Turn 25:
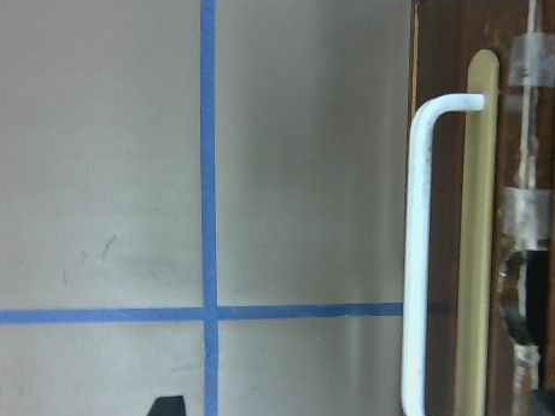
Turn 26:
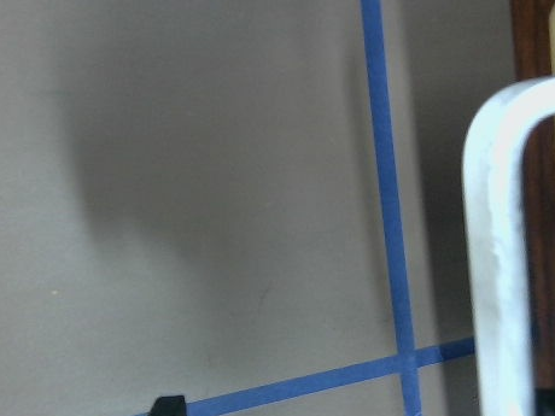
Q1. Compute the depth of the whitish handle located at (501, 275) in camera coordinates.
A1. Looks like 13 centimetres.

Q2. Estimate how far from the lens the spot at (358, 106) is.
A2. I'd estimate 26 centimetres.

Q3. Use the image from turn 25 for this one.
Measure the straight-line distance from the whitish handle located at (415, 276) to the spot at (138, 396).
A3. Around 25 centimetres.

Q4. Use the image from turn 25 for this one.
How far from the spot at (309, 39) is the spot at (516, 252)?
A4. 23 centimetres

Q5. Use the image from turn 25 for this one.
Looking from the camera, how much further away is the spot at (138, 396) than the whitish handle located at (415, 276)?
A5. About 15 centimetres.

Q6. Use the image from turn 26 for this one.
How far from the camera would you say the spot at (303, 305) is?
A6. The camera is 27 centimetres from the spot at (303, 305).

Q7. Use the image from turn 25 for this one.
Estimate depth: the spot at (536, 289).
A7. 22 centimetres, roughly.

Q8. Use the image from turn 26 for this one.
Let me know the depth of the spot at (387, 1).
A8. Depth: 26 centimetres.

